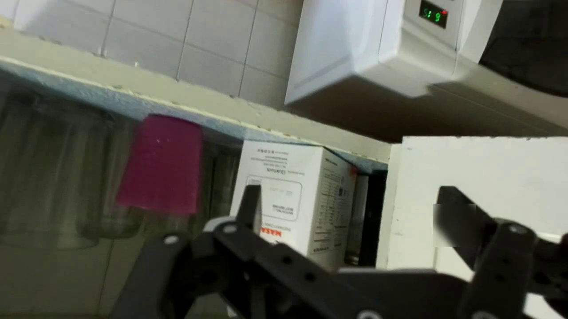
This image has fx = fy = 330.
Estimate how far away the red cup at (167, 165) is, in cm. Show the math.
Physical span ~ 6.5 cm
Endpoints: (129, 157), (201, 172)
Span in the image = sqrt((201 - 129)**2 + (172 - 157)**2) = 74 px
Distance from the camera = focal length * physical span / span in the image = 330 * 6.5 / 74 = 29.0 cm
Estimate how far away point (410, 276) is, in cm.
9.3
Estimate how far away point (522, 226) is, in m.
0.12
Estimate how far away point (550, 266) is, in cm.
11.1
